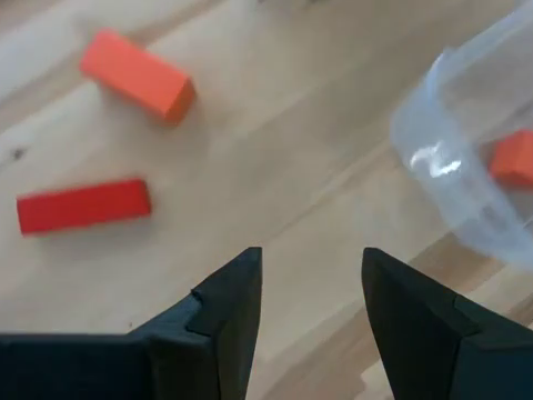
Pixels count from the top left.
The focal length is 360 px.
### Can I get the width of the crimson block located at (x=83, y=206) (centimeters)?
2.4 centimeters or so.

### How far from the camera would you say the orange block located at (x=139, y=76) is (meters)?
0.214 meters.

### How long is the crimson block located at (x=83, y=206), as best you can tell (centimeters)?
Roughly 7.9 centimeters.

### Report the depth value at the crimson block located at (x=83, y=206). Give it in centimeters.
I'd say 22.1 centimeters.

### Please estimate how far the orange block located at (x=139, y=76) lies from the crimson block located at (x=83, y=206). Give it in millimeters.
~87 millimeters

